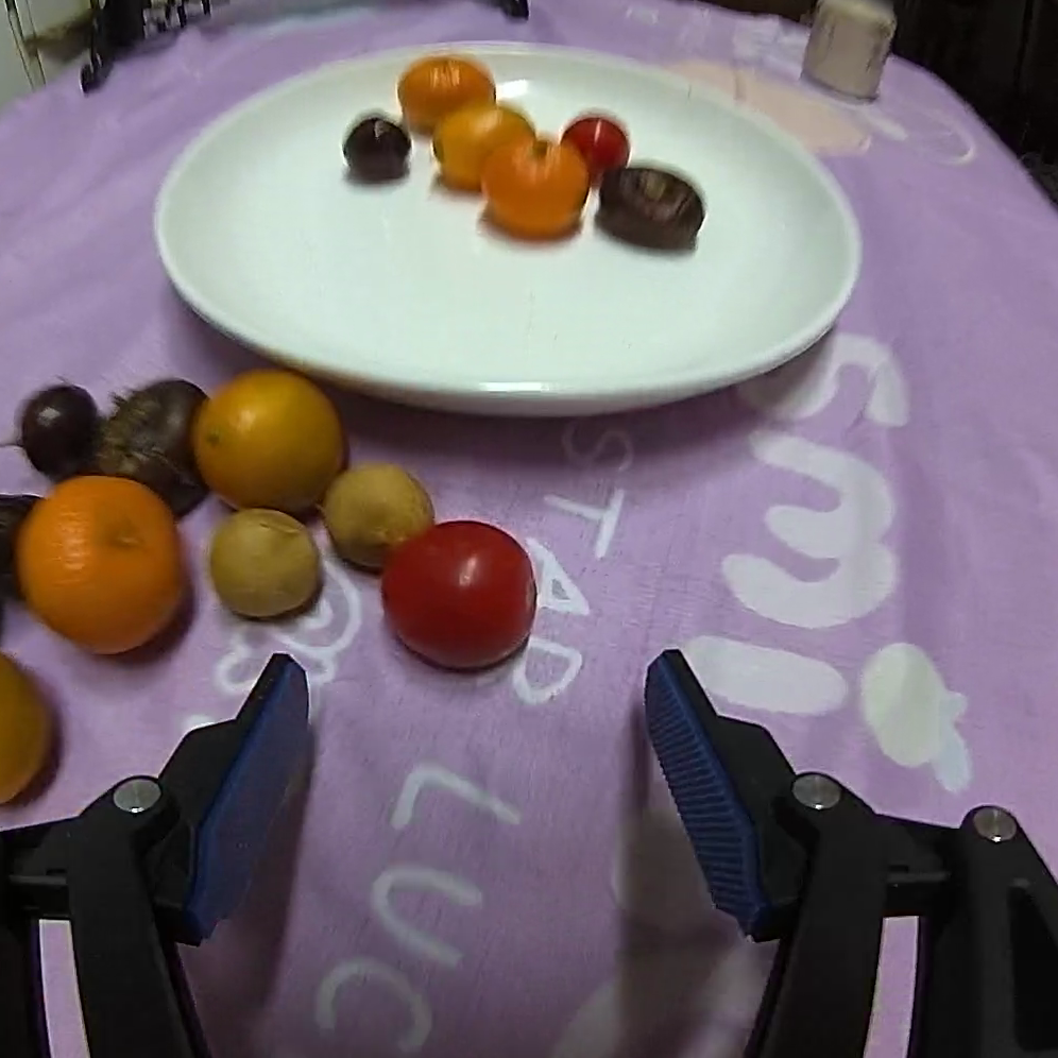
Looking at the picture, what's the actual width of the red tomato?
Options: 0.7 centimetres | 3.2 centimetres | 1.5 centimetres
3.2 centimetres
which is deeper the white plate or the pale cup
Options: the pale cup | the white plate
the pale cup
I'm wondering how far the red tomato at [459, 592] is from the white plate at [385, 316].
Options: 5.6 centimetres | 20.8 centimetres | 10.8 centimetres
10.8 centimetres
